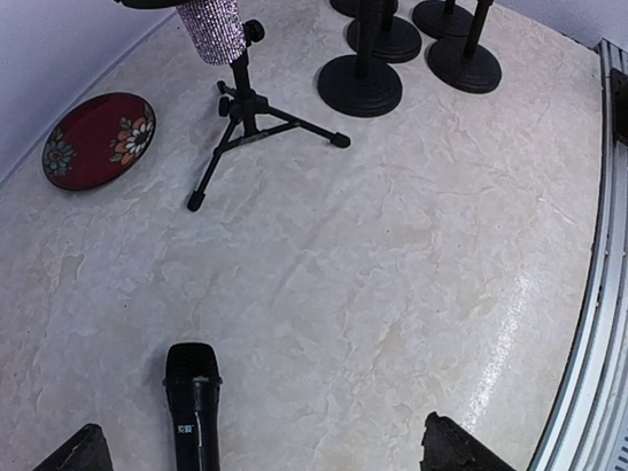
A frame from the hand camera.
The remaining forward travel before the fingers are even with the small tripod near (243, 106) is 35.0 centimeters.
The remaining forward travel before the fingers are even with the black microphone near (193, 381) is 16.7 centimeters.
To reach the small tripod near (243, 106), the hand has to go left.
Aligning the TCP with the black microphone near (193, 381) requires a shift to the left.
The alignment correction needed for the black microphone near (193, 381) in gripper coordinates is 5.5 centimeters left and 14.6 centimeters down.
